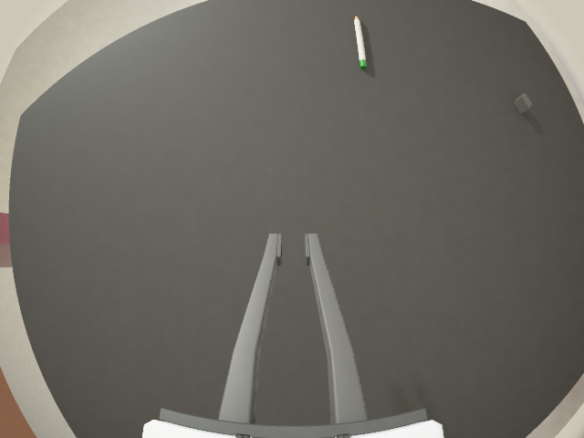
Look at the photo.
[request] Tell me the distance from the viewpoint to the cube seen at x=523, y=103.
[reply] Approximately 24 cm.
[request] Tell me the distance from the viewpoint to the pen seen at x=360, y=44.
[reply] Approximately 25 cm.
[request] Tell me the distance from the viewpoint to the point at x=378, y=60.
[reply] Approximately 26 cm.
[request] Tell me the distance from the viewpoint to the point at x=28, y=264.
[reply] Approximately 23 cm.
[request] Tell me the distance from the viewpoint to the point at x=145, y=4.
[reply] Approximately 137 cm.
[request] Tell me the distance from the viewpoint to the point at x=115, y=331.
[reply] Approximately 22 cm.
